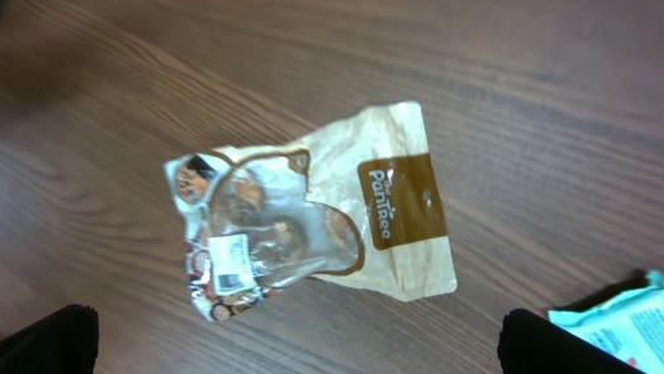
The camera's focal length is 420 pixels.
The z-distance from the camera to the spot at pixel <160, 166> is 39.6 centimetres.
Along the camera's viewing axis, the spot at pixel <314, 34> is 37.3 centimetres out.
The estimated depth of the spot at pixel <327, 121> from the camera is 36.8 centimetres.
The estimated depth of the spot at pixel <237, 35> from the camera is 38.5 centimetres.
The distance from the camera to the spot at pixel <368, 17> is 36.4 centimetres.
As far as I can tell, the spot at pixel <568, 252> is 33.3 centimetres from the camera.
